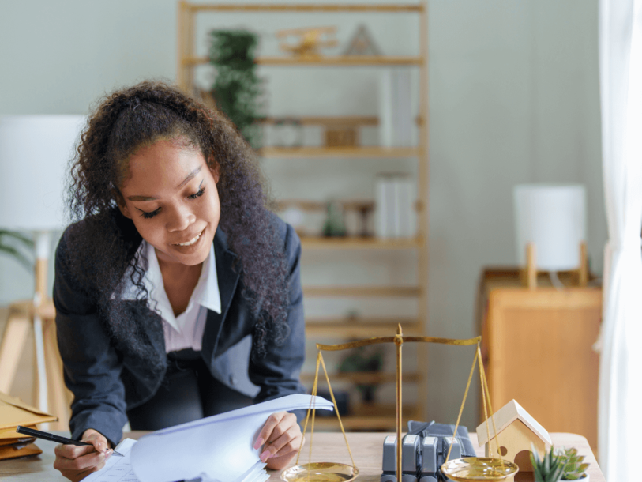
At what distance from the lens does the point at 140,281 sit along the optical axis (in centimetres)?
148

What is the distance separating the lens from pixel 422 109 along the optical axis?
121 inches

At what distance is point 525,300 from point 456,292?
89cm

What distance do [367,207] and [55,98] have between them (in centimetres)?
157

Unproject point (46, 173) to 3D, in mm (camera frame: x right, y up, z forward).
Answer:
(-749, 184, 1992)

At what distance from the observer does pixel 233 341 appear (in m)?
1.53

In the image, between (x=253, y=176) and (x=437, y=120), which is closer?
(x=253, y=176)

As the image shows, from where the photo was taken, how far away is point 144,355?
150 cm

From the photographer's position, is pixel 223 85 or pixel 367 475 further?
pixel 223 85

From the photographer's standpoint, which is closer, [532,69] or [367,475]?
[367,475]

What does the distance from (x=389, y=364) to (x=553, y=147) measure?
4.15 feet

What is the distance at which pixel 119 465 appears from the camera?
116 centimetres

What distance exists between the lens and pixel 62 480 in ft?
3.81

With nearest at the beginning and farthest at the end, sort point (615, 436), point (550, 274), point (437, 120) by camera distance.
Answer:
point (615, 436) < point (550, 274) < point (437, 120)

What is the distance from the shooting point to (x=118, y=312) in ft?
4.70

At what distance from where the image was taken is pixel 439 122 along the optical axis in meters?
3.35

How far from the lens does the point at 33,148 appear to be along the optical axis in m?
1.98

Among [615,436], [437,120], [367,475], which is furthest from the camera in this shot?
[437,120]

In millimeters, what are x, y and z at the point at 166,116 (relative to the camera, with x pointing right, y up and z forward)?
(-282, 226, 1324)

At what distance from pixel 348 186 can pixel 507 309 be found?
1.15 meters

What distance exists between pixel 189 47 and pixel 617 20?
1906 millimetres

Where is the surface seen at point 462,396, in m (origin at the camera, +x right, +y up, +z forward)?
(0.67, -0.74, 3.42)

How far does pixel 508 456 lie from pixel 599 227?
7.42 feet
